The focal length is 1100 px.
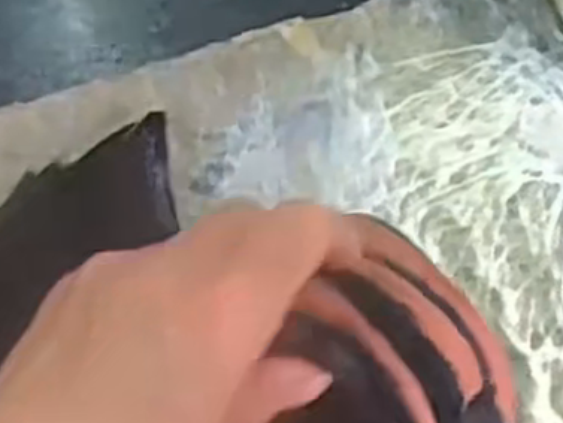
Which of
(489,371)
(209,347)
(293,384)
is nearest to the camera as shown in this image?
(209,347)

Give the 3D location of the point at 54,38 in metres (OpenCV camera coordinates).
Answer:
(-0.074, -0.056, 0.351)

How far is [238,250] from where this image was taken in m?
0.281

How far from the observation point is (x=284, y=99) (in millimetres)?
356

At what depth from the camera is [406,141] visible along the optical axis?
1.187 ft

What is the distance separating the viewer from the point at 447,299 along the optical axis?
0.348 meters

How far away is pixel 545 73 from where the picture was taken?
1.218ft

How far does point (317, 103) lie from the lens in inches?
14.09

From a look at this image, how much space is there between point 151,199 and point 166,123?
2.6 cm

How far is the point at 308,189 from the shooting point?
0.356 m

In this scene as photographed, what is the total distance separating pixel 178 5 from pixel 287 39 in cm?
3.8

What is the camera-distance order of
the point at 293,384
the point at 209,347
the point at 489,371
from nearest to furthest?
the point at 209,347 → the point at 293,384 → the point at 489,371

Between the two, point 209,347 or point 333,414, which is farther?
point 333,414

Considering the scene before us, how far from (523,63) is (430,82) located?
0.033 m

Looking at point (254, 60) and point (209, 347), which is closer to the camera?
point (209, 347)

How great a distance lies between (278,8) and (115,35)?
2.17 inches

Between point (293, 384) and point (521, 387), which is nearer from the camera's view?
point (293, 384)

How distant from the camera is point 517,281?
36.6cm

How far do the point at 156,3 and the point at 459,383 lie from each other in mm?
155

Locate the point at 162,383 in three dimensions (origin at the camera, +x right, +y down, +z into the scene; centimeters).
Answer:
(-2.9, 4.1, 26.6)

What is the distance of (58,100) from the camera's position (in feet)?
1.125

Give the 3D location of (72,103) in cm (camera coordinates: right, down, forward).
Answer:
(-6.6, -3.4, 34.3)
